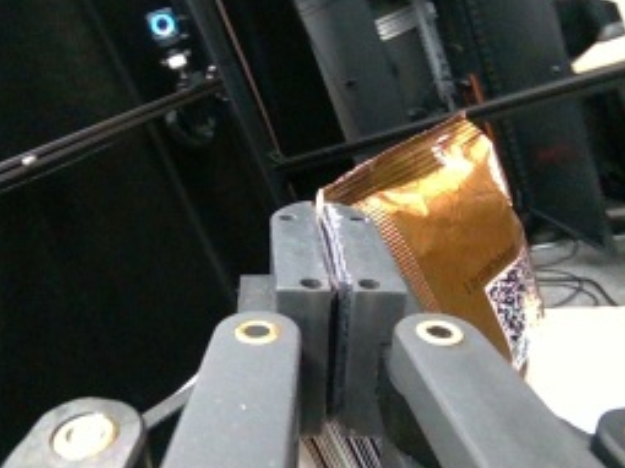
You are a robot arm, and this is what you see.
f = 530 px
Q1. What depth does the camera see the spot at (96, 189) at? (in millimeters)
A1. 1312 mm

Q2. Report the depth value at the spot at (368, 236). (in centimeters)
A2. 9.9 cm

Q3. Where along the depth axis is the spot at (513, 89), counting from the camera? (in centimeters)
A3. 184.3 cm

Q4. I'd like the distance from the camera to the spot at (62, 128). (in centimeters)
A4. 126.1 cm

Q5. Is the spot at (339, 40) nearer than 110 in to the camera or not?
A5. yes

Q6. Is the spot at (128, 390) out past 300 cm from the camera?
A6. no

